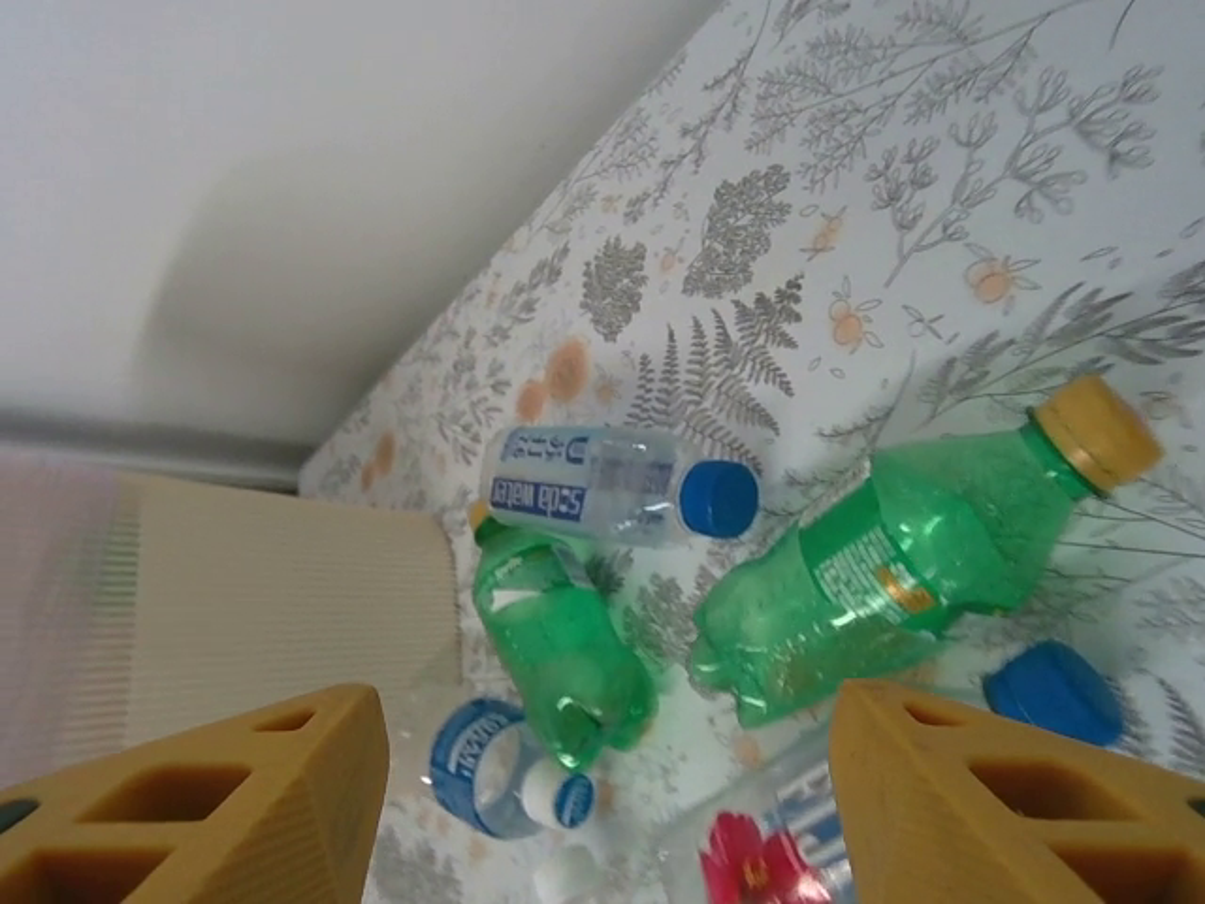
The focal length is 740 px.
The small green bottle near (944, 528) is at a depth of 20.8cm.
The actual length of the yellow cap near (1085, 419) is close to 2.9cm.
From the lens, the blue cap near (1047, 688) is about 19.7cm away.
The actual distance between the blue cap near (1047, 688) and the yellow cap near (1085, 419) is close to 7.3cm.
